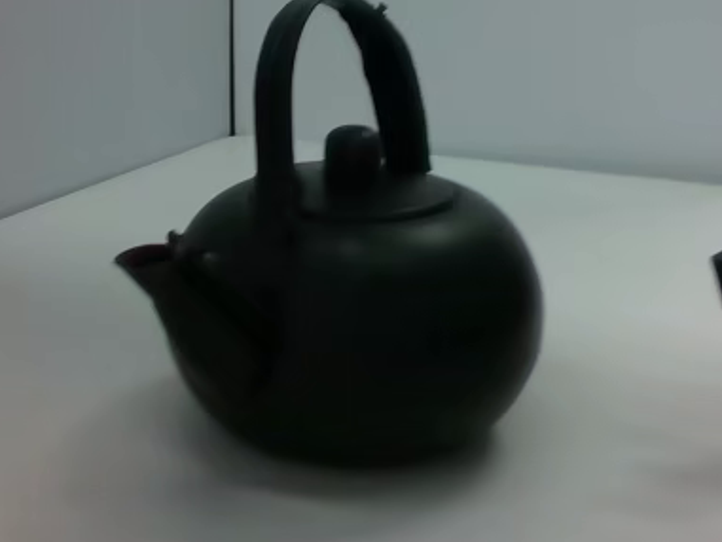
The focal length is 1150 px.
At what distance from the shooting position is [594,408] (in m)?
0.446

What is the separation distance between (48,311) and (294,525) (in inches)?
8.47

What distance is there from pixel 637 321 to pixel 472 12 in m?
0.333

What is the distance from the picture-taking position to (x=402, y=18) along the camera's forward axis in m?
0.815

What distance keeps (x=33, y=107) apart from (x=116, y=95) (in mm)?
84

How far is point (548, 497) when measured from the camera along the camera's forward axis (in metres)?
0.381

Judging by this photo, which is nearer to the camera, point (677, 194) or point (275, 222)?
point (275, 222)

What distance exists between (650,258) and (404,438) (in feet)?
0.949

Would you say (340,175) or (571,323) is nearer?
(340,175)

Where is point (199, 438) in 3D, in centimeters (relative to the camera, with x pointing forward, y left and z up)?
(41.1, 5.7, -6.0)

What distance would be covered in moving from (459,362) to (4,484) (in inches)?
6.02

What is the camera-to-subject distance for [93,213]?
68.1cm

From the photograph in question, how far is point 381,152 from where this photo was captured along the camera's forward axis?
404 mm

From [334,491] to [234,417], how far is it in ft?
0.132

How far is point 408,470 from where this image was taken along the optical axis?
394 millimetres

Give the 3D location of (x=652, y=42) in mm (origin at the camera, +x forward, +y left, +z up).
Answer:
(763, -188, 148)

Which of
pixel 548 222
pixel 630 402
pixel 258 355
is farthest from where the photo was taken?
pixel 548 222

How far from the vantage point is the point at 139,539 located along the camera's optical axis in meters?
0.348

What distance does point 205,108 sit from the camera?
0.850 metres

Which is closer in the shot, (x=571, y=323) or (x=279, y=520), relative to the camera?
(x=279, y=520)

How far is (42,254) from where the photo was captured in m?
0.604

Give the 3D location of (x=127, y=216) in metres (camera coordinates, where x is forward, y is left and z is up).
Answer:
(0.674, 0.138, 0.032)

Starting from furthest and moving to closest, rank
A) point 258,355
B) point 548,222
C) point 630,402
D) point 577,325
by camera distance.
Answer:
point 548,222 > point 577,325 > point 630,402 > point 258,355
